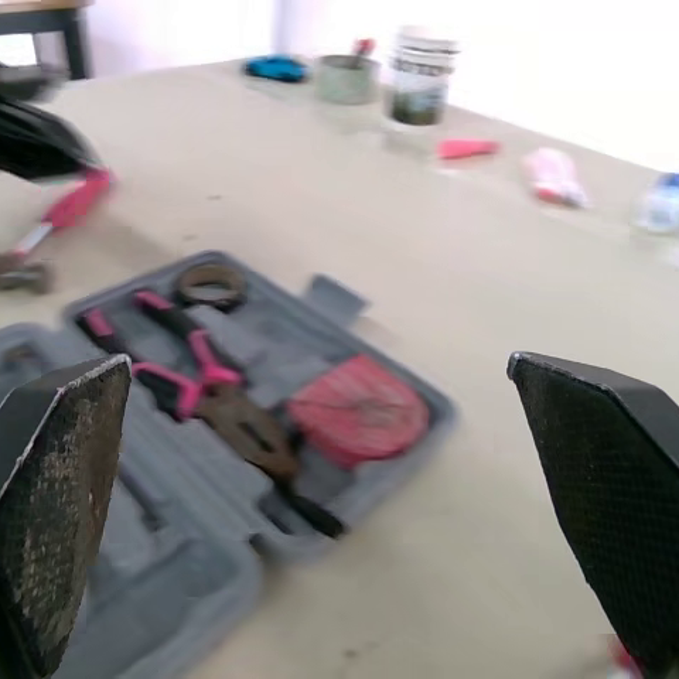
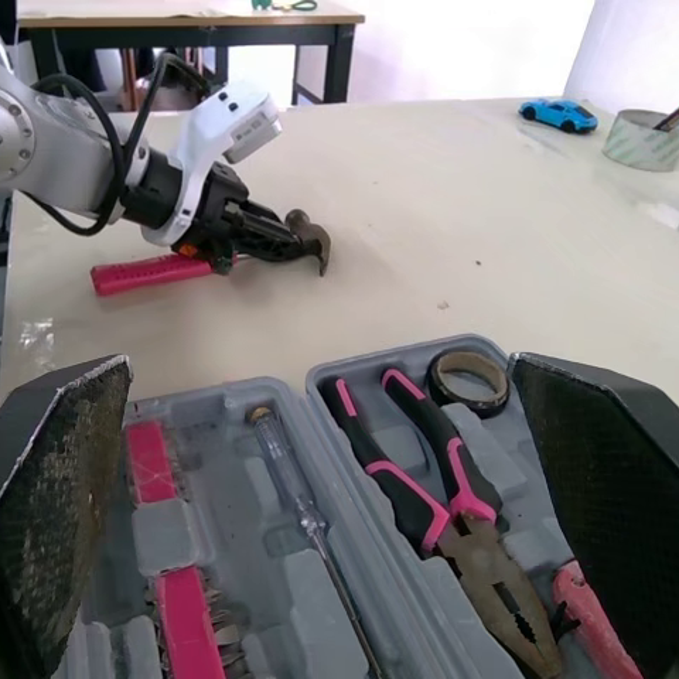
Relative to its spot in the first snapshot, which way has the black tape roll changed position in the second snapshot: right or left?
right
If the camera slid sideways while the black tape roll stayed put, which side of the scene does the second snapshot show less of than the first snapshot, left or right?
right
